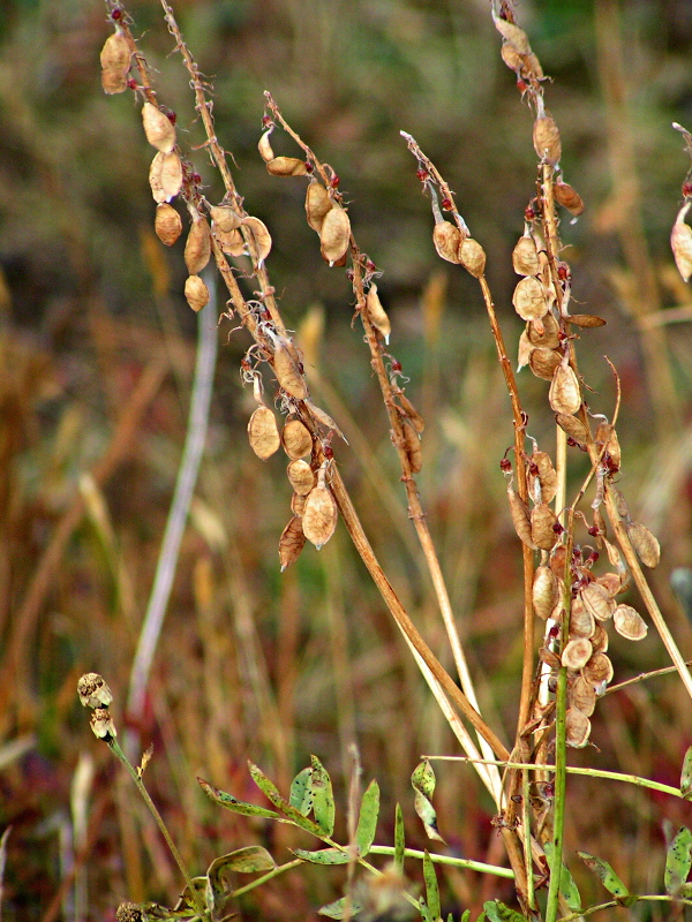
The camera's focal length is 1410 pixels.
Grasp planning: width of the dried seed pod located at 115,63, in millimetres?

roughly 6 millimetres

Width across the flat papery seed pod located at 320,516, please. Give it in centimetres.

roughly 0.7 centimetres

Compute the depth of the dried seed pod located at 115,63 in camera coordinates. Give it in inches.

roughly 10.8 inches

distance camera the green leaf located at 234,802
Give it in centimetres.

roughly 28.7 centimetres

